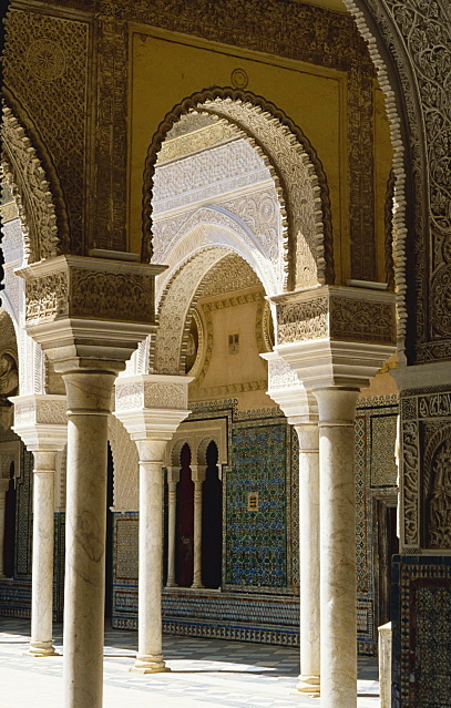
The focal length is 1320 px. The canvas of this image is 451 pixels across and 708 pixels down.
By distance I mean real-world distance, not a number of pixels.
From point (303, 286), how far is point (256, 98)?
1169mm

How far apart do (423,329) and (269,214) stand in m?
6.23

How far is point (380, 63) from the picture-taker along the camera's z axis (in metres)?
4.76

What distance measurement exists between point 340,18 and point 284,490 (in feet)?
23.9

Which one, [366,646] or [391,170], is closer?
[391,170]

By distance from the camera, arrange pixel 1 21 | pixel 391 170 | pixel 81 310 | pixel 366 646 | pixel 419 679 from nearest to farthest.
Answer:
pixel 1 21
pixel 419 679
pixel 81 310
pixel 391 170
pixel 366 646

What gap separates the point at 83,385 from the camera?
23.3 ft

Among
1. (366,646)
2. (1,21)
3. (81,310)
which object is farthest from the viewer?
(366,646)

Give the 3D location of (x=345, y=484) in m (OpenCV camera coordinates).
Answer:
(0.68, 0.74, 7.55)

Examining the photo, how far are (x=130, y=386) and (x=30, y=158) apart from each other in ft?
16.8

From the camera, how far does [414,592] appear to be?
457 centimetres

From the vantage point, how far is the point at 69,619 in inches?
273

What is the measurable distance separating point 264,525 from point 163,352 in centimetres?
356

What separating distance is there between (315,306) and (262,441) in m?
7.20

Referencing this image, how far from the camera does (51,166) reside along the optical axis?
22.5 ft

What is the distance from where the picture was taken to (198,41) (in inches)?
296

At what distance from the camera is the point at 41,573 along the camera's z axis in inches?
516

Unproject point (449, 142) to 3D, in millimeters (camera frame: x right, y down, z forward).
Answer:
(799, -755, 4677)

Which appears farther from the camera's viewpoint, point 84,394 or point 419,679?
point 84,394

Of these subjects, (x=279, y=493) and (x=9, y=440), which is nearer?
(x=279, y=493)

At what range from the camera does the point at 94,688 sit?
6827mm

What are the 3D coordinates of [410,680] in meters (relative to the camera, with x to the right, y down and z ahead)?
(0.63, 1.10, 4.54)

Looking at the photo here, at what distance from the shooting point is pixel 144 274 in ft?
23.5
